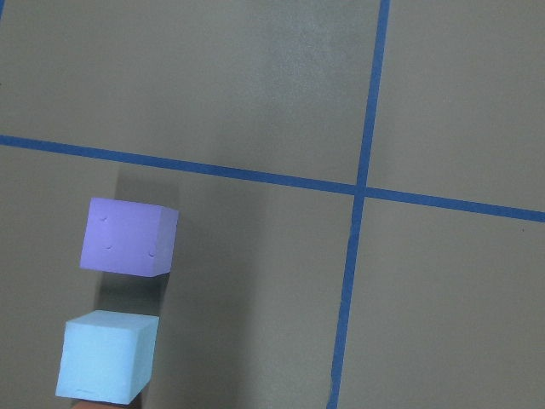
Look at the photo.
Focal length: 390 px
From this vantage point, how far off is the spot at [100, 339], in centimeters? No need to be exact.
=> 32 centimeters
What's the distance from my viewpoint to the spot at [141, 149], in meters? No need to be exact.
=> 0.40 meters
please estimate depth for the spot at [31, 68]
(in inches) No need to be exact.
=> 16 inches
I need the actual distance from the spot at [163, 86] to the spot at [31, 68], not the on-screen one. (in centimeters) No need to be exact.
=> 14 centimeters
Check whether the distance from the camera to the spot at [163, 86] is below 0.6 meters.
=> Yes
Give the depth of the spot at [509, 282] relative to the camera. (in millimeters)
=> 383 millimeters
